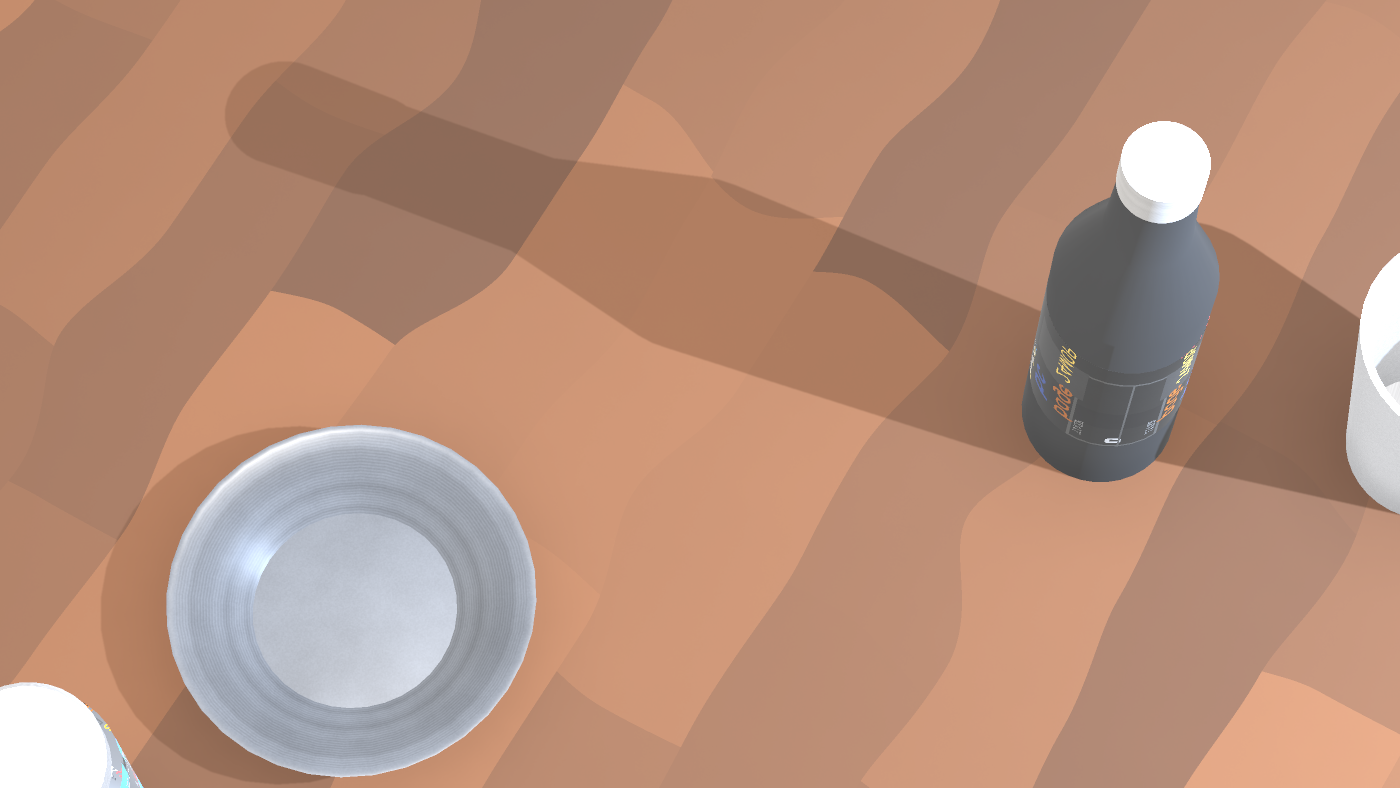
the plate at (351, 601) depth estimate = 1.39 m
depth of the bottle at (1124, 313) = 1.27 m
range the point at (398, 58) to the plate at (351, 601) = 0.24 m
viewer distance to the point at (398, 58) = 1.48 m
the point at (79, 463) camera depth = 1.41 m
